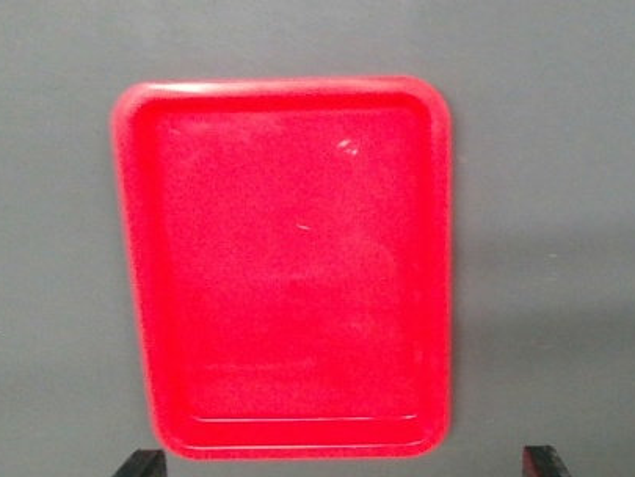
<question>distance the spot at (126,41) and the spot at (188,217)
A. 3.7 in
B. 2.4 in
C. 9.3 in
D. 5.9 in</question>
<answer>D</answer>
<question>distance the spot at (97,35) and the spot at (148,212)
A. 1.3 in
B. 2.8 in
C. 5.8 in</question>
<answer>C</answer>
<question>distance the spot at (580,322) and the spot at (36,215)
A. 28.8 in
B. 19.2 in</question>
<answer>B</answer>
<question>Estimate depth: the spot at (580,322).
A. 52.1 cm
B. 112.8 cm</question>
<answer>A</answer>
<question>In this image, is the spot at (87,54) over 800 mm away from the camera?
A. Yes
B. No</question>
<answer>B</answer>
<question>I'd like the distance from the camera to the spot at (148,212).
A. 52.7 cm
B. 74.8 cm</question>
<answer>A</answer>
